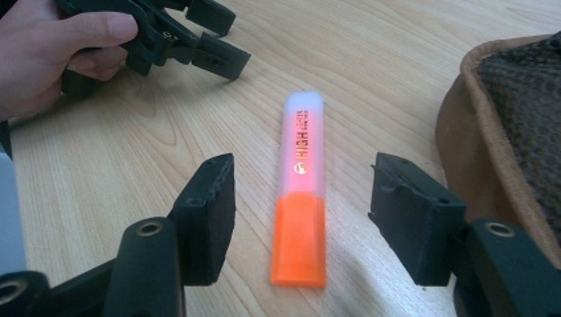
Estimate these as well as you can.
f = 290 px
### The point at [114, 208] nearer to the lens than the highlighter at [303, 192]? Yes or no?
no

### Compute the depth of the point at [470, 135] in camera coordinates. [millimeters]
131 millimeters

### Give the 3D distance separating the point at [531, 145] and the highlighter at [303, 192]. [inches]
3.7 inches

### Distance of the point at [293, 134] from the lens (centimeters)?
16.7 centimeters

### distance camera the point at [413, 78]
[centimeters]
20.4 centimeters

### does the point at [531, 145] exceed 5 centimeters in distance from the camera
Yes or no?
yes

